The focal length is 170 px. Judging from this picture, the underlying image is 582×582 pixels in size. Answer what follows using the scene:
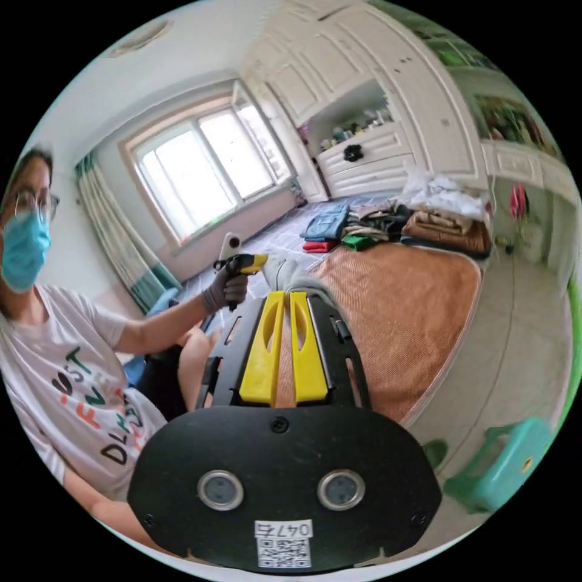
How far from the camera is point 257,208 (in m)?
1.951

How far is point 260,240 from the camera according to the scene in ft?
5.753

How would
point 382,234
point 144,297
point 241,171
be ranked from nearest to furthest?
point 382,234 < point 144,297 < point 241,171

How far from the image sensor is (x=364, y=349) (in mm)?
382

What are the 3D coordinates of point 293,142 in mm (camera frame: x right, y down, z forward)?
(11, -1613, 1360)

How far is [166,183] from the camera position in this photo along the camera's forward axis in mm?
1519

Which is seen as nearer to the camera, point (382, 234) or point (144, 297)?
point (382, 234)

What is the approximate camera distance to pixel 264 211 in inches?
78.77

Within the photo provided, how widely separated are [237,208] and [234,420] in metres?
2.207

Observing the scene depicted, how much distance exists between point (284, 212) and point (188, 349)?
2103mm

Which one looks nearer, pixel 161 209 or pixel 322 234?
pixel 322 234

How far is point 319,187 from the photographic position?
5.257ft

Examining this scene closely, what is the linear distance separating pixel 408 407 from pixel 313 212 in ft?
6.036

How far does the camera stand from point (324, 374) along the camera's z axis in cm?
6.7

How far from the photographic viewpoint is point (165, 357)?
437mm

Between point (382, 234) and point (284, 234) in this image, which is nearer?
point (382, 234)

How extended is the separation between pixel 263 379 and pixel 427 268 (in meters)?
0.638

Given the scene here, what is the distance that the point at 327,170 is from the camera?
1.412 m

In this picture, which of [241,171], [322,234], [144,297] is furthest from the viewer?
[241,171]

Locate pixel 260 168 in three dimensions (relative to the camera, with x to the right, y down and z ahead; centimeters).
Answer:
(-45.4, -179.2, 197.9)

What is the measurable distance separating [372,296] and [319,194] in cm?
164.0

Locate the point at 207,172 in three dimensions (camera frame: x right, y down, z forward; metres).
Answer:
(-1.120, -1.632, 1.729)

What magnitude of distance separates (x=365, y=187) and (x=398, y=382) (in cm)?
152.6
